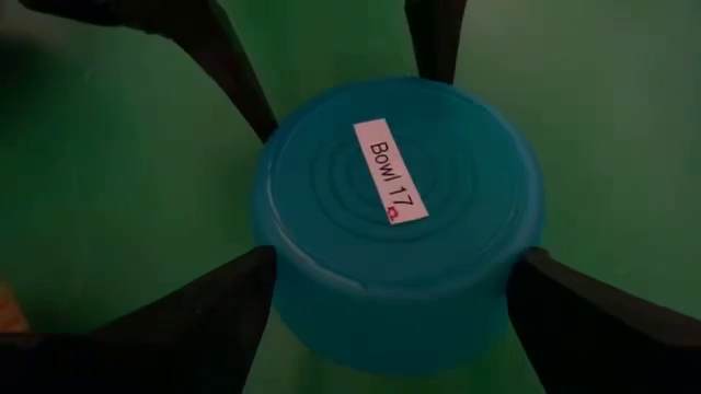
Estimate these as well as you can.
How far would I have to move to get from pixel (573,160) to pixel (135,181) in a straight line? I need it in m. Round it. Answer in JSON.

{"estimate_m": 0.21}

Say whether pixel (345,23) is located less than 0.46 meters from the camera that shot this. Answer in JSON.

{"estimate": true}

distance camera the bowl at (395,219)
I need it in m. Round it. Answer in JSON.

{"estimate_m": 0.10}

